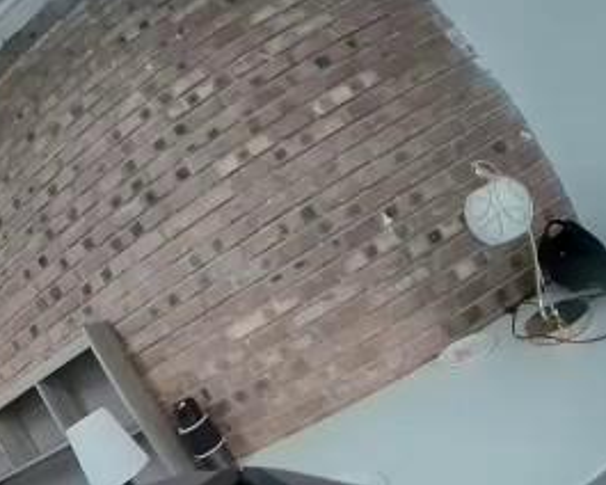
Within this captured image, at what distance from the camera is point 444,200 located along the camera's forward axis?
951 mm

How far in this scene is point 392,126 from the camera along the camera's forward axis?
3.172 ft

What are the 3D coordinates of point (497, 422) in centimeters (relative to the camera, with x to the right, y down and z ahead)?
(35.0, 29.6, 52.8)

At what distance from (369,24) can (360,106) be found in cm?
28.0

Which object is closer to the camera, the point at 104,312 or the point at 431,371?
the point at 431,371

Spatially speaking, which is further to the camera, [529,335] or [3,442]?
[3,442]

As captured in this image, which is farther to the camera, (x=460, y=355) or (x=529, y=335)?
(x=460, y=355)

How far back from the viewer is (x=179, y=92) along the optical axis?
981mm

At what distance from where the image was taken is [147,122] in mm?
975

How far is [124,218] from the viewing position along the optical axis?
0.952 meters

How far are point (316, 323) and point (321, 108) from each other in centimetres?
59.5

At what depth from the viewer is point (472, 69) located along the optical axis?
3.221ft

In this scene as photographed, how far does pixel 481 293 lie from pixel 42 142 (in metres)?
1.453

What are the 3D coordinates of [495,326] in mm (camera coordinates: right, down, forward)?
(531, 212, 895)

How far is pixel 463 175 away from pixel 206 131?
0.725 meters

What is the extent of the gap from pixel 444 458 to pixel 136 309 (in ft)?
2.859

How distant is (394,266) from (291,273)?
0.277m

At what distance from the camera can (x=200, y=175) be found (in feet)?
3.147

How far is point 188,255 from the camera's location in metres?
0.942

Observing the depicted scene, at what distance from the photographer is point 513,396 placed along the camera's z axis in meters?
0.569

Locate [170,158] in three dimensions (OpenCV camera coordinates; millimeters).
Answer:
(-378, -253, 964)
